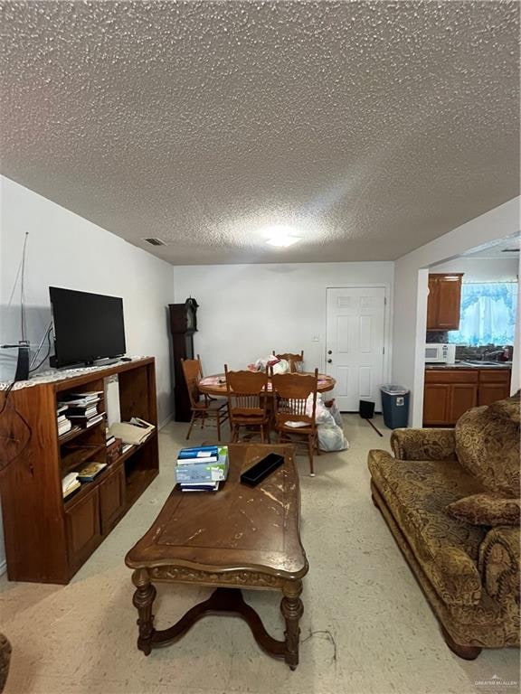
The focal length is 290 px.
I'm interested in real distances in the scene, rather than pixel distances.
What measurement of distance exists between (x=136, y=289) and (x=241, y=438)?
2211 millimetres

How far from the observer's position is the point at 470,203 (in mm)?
2244

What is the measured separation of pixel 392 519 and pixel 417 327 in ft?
8.04

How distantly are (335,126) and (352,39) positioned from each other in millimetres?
398

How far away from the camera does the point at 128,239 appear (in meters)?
3.12

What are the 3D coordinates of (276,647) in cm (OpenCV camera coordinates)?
(7, 133, 129)

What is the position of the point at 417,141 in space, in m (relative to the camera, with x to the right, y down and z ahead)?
(0.77, -1.01, 1.43)

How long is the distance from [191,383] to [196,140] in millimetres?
2824

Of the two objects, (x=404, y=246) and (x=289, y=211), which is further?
(x=404, y=246)

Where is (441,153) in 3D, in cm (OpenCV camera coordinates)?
(96, -103, 154)

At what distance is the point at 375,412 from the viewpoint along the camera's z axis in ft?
15.1

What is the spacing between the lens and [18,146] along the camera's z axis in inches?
57.3

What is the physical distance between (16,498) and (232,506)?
4.13 ft

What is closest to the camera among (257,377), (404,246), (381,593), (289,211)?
(381,593)

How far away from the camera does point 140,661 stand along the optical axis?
1.28 meters

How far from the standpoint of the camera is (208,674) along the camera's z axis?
48.5 inches

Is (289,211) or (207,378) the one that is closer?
(289,211)

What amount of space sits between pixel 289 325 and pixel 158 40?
382 cm

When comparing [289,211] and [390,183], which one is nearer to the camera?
[390,183]

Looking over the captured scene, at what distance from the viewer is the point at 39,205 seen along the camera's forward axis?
2.02 m

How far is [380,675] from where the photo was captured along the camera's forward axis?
123 cm

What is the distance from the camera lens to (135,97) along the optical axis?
3.70ft

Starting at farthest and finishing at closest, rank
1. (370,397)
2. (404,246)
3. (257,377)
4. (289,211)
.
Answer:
(370,397) → (404,246) → (257,377) → (289,211)
